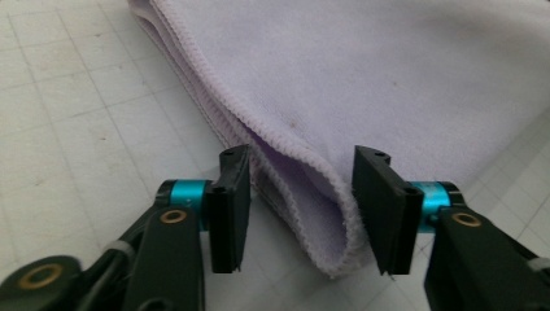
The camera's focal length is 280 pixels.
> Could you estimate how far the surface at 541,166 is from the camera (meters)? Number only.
0.158
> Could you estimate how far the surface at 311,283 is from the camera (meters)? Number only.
0.095
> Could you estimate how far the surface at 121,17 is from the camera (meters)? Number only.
0.149
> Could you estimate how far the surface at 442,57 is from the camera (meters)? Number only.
0.176
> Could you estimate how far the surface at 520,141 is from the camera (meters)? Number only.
0.166
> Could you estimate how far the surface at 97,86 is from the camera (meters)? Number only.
0.120
